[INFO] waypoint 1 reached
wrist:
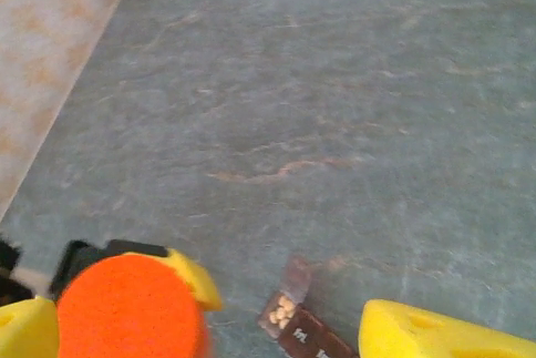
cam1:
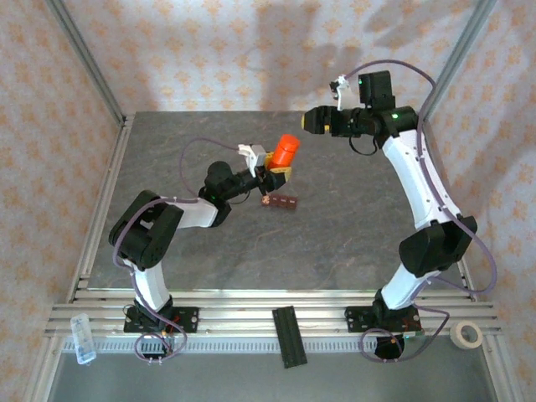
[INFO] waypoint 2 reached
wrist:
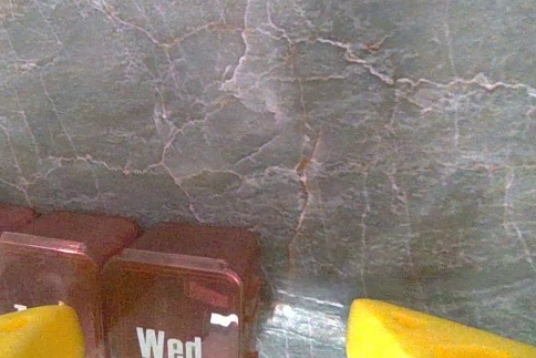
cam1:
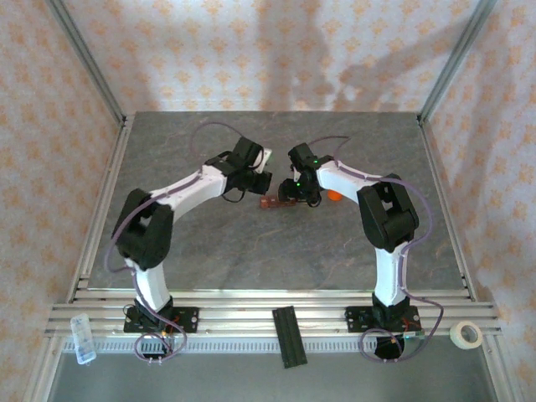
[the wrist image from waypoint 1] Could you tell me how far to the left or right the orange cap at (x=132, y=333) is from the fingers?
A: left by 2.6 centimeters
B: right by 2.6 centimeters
A

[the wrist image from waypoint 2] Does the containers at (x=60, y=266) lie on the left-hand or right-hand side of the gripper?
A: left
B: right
A

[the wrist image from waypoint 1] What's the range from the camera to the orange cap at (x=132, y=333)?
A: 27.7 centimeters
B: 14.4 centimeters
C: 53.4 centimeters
B

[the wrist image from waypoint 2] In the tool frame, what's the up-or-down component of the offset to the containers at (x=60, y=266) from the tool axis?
up by 1.4 centimeters

